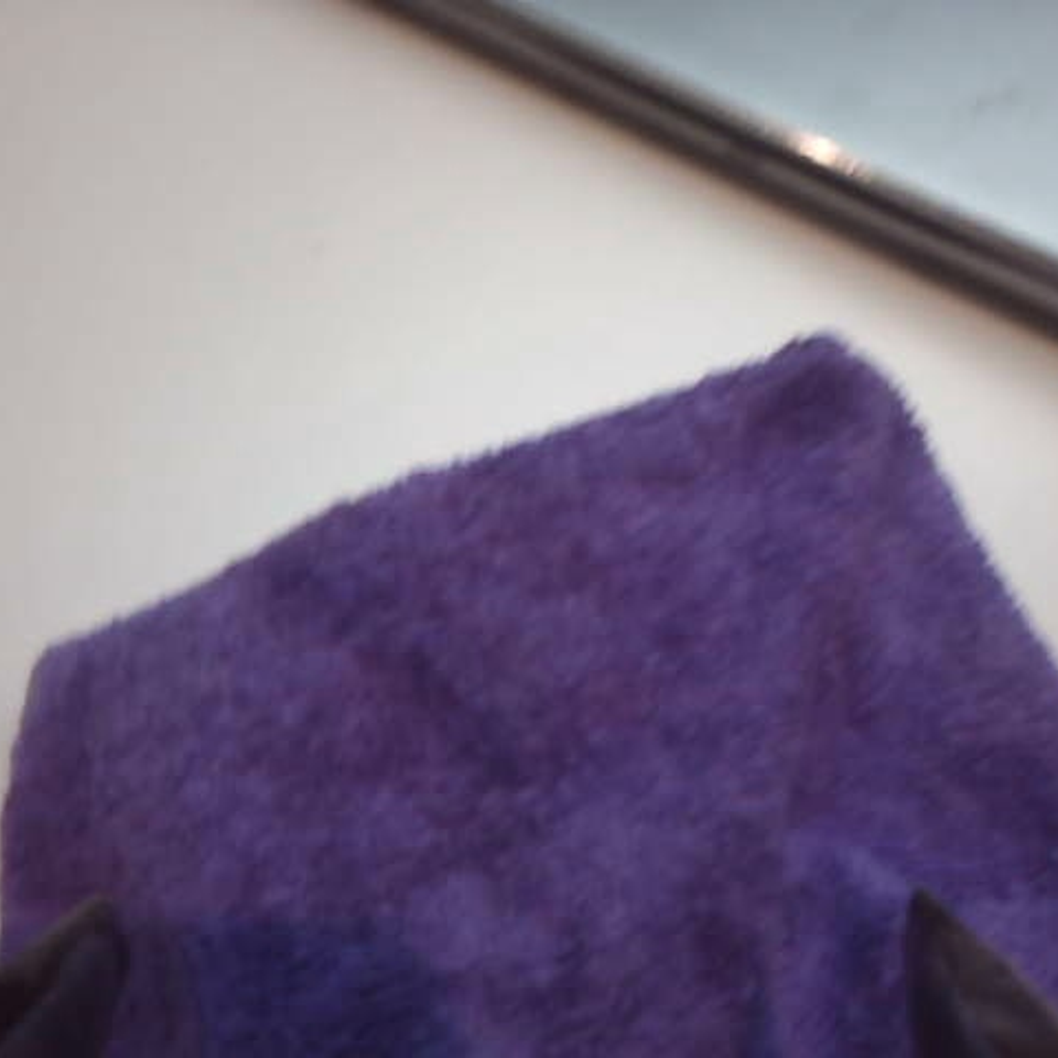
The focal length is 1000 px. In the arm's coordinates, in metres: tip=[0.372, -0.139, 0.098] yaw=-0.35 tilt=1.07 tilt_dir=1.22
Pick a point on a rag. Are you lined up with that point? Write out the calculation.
Rag: pixel (547, 706)
Going straight down, the gripper lands at: (522, 976)
Gap right in the picture ≈ 0.001 m
Gap up in the picture ≈ 0.033 m
Picture right, in the arm's axes = (cos(yaw), sin(yaw)) = (cos(-0.35), sin(-0.35)) = (0.939, -0.343)
Picture up, in the arm's axes = (-sin(yaw), cos(yaw)) = (0.343, 0.939)
Move = gap right × picture right + gap up × picture up = 0.001 × (0.939, -0.343) + 0.033 × (0.343, 0.939) = (0.012, 0.031) m
New position = tip + move = (0.372, -0.139) + (0.012, 0.031) = (0.384, -0.108) m
Length of the move = √(0.012² + 0.031²) = 0.033 m
Lined up (within 0.02 m)? 0.033 ≥ 0.02, so no
